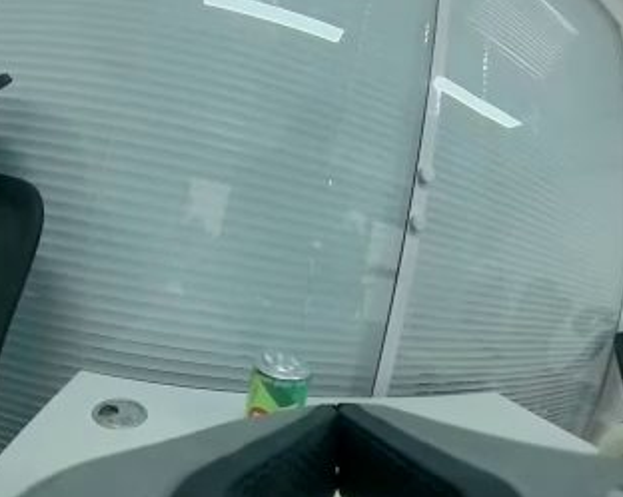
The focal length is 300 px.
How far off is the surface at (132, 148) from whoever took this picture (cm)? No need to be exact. 44
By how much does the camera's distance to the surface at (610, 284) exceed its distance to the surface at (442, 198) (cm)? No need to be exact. 22
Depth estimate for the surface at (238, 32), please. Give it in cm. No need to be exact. 47
